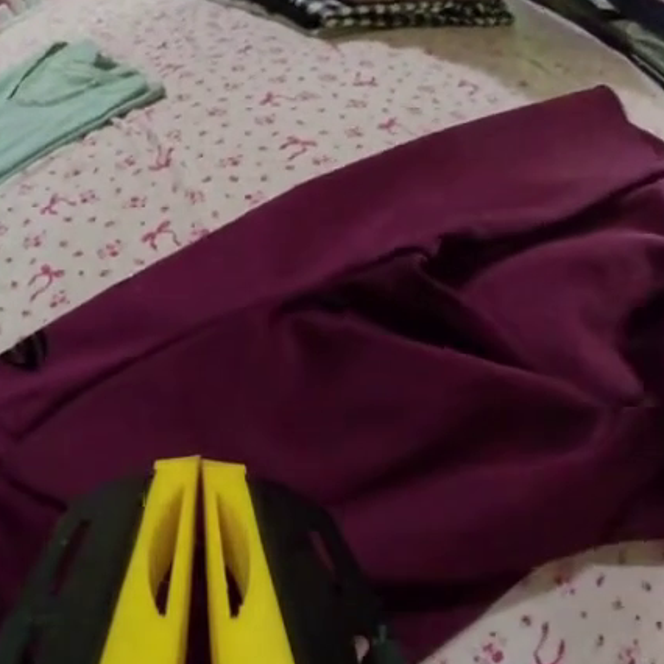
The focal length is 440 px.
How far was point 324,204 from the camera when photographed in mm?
279

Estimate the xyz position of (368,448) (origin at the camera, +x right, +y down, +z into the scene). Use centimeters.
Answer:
(1.7, 4.9, 19.0)

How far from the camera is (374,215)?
279mm

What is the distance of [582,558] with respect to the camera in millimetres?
197

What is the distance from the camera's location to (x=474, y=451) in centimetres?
19.8

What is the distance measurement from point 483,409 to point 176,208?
0.23 meters

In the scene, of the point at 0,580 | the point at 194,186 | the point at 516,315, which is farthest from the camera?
the point at 194,186

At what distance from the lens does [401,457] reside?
0.19m

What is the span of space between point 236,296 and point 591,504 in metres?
0.21

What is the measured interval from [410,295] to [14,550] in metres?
0.23

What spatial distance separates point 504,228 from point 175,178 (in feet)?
0.73

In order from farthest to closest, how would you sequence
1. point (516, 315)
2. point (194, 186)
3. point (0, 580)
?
point (194, 186), point (516, 315), point (0, 580)

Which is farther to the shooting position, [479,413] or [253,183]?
[253,183]

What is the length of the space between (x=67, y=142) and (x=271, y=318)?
0.908ft

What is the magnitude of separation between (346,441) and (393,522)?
0.134 feet

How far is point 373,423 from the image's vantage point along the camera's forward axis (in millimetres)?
197

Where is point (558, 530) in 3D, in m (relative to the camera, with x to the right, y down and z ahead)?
(0.116, 0.085, 0.190)

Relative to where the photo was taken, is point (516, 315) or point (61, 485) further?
point (516, 315)

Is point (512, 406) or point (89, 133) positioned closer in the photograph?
point (512, 406)

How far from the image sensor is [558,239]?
0.28 meters

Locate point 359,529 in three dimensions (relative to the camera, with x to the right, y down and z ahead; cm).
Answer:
(1.4, 8.0, 17.3)

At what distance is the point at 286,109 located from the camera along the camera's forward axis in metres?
0.37

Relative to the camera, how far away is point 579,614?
182 millimetres
